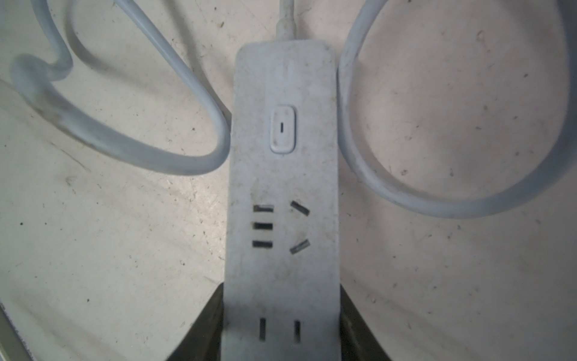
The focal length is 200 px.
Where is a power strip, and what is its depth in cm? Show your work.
Location: (281, 267)
Opposite edges: (229, 200), (338, 200)
Span in the image = 338 - 229 = 109 px
Physical span ≈ 4.3 cm
Depth = focal length × physical span / span in the image = 200 × 4.3 / 109 = 7.9 cm
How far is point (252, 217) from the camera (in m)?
0.080
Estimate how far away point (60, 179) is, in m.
0.142
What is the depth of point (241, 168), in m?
0.083
